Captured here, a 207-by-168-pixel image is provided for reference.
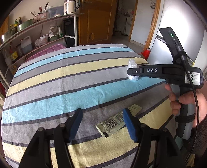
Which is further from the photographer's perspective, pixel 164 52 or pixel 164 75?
pixel 164 52

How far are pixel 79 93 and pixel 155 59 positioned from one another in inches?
33.10

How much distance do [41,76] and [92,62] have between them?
170mm

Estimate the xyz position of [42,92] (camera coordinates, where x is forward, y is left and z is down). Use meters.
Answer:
(0.151, 0.143, 0.010)

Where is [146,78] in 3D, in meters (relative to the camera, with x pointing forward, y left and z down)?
(0.215, -0.135, -0.033)

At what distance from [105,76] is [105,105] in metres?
0.08

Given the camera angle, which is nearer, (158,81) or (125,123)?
(125,123)

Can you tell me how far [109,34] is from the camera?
4.310 ft

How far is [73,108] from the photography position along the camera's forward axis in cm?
13.9

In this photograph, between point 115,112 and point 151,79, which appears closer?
point 115,112

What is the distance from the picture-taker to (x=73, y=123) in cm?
8.0

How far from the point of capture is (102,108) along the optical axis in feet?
0.47

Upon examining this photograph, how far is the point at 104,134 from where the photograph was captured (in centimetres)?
11.0

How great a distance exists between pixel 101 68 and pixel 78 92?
0.330 feet

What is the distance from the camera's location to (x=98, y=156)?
0.09 m

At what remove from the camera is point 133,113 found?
136mm

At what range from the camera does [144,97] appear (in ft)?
0.56
